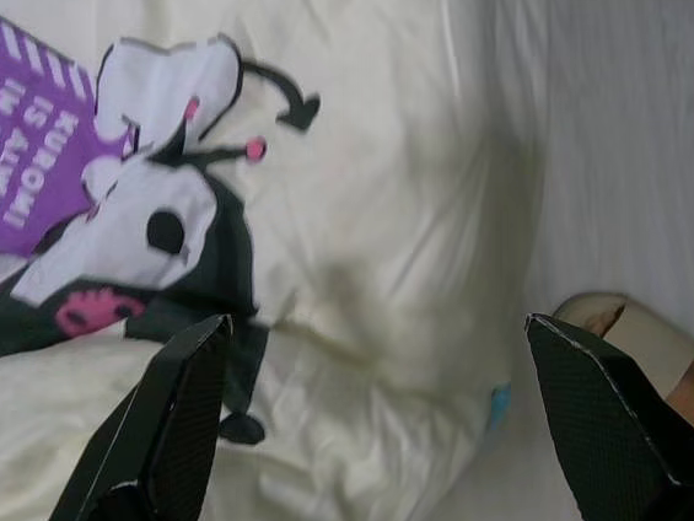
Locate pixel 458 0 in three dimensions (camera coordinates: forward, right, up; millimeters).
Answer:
(214, 47, 109)

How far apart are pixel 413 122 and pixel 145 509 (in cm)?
17.5

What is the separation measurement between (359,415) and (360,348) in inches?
1.15

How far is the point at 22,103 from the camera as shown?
225 mm

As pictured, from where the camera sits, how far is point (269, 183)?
8.20 inches

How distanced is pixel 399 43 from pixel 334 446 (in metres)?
0.171

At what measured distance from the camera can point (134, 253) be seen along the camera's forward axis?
21.5 centimetres

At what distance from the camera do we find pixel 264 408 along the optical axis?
21.3cm

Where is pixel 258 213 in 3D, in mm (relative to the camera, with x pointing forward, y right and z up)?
(209, -37, 20)

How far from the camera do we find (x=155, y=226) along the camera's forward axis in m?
0.213

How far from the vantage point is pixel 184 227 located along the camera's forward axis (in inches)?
8.35

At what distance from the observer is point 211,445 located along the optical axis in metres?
0.095

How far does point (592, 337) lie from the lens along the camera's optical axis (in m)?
0.101

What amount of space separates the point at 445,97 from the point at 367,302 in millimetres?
92

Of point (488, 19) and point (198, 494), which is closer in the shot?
point (198, 494)

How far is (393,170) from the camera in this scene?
208mm

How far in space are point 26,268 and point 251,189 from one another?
114mm

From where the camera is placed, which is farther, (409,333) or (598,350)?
(409,333)

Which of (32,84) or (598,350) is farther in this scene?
(32,84)

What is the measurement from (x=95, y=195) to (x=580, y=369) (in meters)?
0.205

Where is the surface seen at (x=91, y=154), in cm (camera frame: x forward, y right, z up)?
(22.1, -11.4, 4.7)
